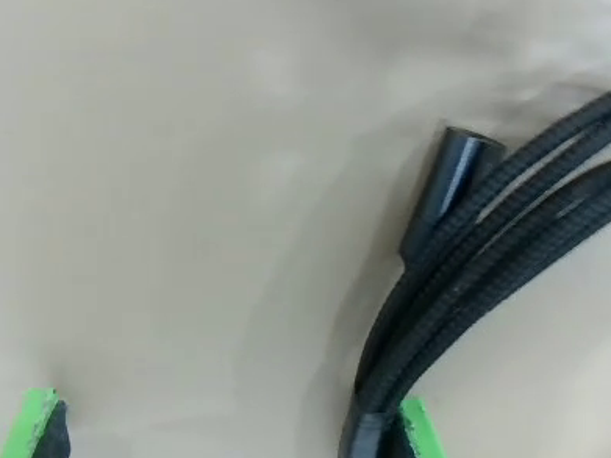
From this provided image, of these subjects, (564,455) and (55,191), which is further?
(564,455)

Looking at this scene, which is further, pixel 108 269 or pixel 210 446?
pixel 210 446

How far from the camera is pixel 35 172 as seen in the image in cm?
11.4

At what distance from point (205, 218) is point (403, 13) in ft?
0.20

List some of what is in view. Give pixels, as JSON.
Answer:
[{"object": "coiled black cable", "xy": [553, 300]}]

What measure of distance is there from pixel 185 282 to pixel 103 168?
0.03 metres

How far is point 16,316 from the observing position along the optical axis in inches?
4.91

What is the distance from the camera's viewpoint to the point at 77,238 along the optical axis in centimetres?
12.0

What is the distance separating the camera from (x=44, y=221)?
118 millimetres

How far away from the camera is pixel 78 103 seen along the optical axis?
0.11 metres

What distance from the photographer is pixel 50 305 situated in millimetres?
125

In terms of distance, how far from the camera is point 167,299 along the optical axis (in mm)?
128

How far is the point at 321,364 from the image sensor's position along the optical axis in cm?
13.9

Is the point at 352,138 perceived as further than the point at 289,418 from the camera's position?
No

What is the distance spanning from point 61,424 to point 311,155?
0.09 metres

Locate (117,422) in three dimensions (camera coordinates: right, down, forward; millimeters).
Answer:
(-49, 51, 139)

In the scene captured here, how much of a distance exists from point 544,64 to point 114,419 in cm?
13.8

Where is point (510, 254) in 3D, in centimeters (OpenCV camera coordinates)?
(4.2, 0.5, 11.2)
